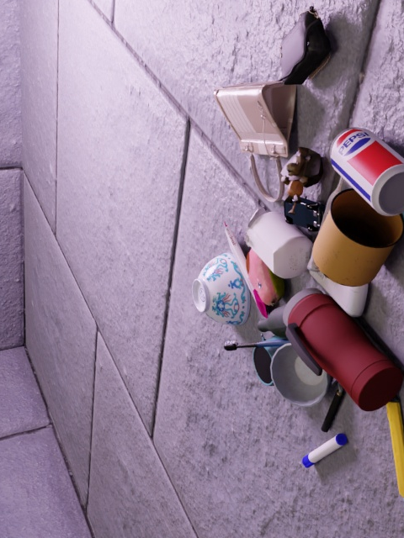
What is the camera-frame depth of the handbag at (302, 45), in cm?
111.8
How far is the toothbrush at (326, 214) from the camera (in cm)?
112.0
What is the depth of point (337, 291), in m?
1.135
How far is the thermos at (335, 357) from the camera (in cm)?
110.8
